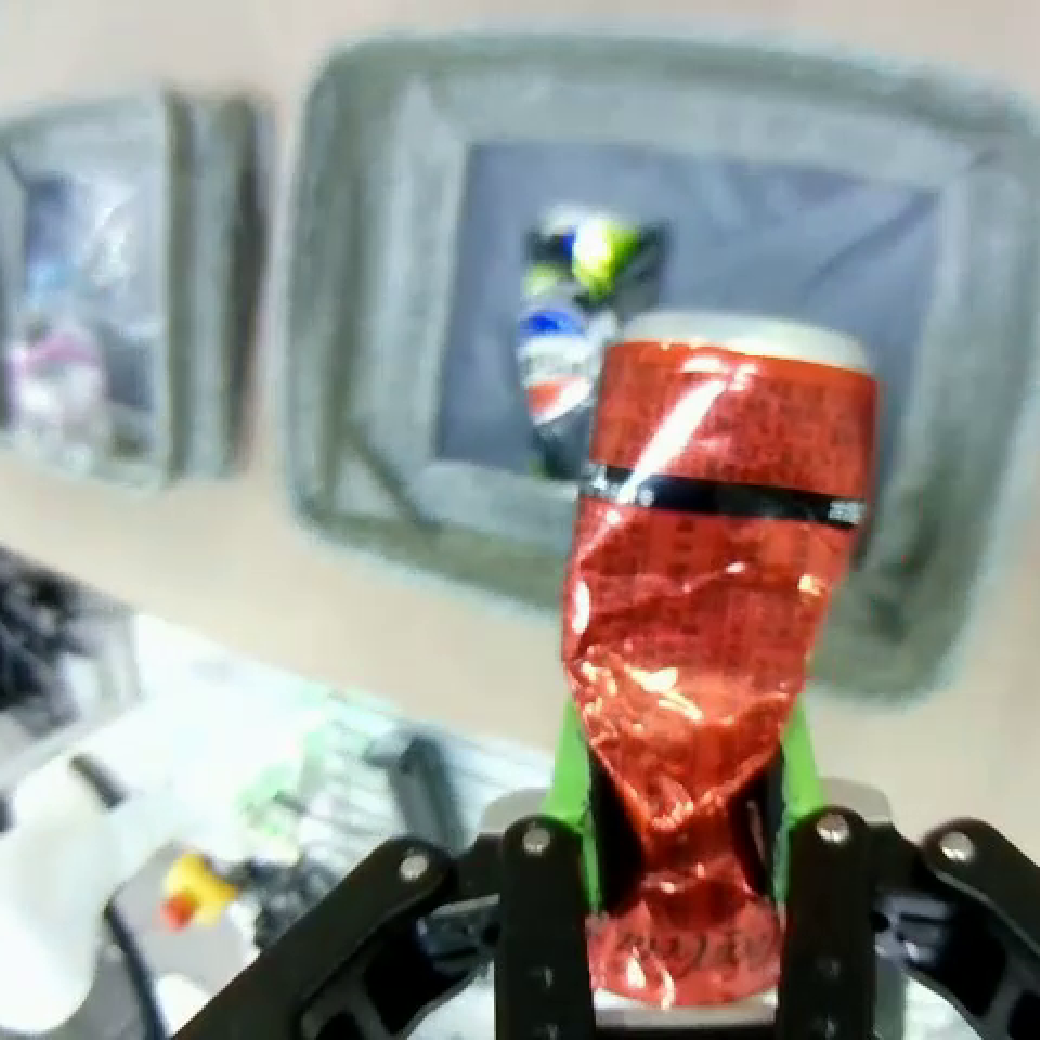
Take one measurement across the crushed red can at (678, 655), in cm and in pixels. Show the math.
Real size ≈ 4.3 cm
Edges: (563, 634), (804, 678)
Size in pixels = √((804 − 563)² + (678 − 634)²) = 245 px
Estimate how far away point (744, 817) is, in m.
0.13
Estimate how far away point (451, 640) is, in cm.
41.5
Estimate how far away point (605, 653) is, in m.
0.13
